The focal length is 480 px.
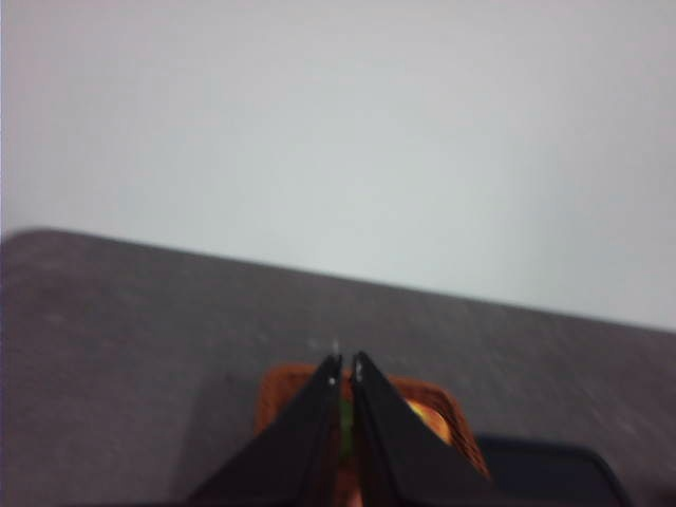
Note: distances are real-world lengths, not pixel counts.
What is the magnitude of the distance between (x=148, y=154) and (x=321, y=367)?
0.639 m

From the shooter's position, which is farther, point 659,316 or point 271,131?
point 659,316

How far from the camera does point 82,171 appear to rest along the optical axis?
67.3cm

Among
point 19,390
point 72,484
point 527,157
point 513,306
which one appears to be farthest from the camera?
point 513,306

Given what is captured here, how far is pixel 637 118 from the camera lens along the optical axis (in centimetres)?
71.6

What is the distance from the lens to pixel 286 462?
0.257ft

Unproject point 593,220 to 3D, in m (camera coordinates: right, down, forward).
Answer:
(0.394, -0.053, 0.788)

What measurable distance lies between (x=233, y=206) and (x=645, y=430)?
640mm

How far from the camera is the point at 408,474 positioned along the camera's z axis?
0.246 ft

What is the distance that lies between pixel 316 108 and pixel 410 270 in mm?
305

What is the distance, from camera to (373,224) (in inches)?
29.67

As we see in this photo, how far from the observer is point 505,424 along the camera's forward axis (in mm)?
567

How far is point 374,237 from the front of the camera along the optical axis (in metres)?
0.764

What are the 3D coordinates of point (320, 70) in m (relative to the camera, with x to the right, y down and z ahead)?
(-0.042, -0.245, 0.646)

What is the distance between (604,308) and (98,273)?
0.835m

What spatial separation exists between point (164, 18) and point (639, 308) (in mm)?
908

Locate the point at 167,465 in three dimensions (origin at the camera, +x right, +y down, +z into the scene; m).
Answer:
(-0.156, 0.180, 0.409)

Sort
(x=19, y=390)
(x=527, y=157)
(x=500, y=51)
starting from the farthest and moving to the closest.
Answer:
1. (x=527, y=157)
2. (x=500, y=51)
3. (x=19, y=390)

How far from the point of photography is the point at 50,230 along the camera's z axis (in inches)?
27.41

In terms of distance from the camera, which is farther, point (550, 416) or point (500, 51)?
point (500, 51)

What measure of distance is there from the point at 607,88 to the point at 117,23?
0.667 m

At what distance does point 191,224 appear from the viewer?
0.724 metres
